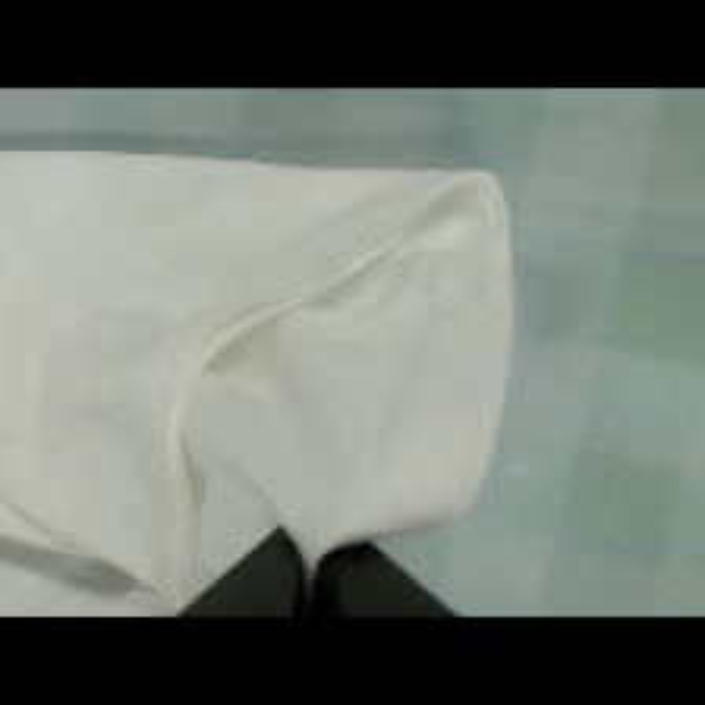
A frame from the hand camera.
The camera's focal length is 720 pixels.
Prompt: Work out whether the spot at pixel (300, 555) or the spot at pixel (508, 379) is the more distant one.
(1) the spot at pixel (300, 555)
(2) the spot at pixel (508, 379)
Response: 2

Prompt: Compute the depth of the spot at pixel (489, 473) in camera coordinates.
(1) 29.7 cm
(2) 16.6 cm
Response: 1

Prompt: Tell me how far it is between the spot at pixel (637, 165) and the spot at pixel (300, 555).
(1) 20.1 cm
(2) 13.9 cm
(3) 29.0 cm
(4) 41.8 cm
Response: 1

Prompt: Find the distance between the spot at pixel (609, 278) and the camera.
(1) 13.0 cm
(2) 27.5 cm
Response: 2

Prompt: Using depth, how far is the spot at pixel (489, 473) from the spot at pixel (508, 379)?
(1) 2.3 cm
(2) 4.0 cm
Response: 2

Prompt: If I'm looking through this camera, how far away is the spot at pixel (637, 165)?
(1) 26.8 cm
(2) 58.3 cm
Response: 1

Prompt: Give an estimate of the distance between the spot at pixel (225, 221) and the spot at pixel (152, 303).
(1) 32.5 cm
(2) 16.7 cm
(3) 8.6 cm
(4) 4.4 cm
Response: 4

Prompt: Tell me the distance from the viewpoint to the spot at pixel (152, 303).
(1) 7.3 cm
(2) 59.1 cm
(3) 14.7 cm
(4) 29.4 cm
Response: 4

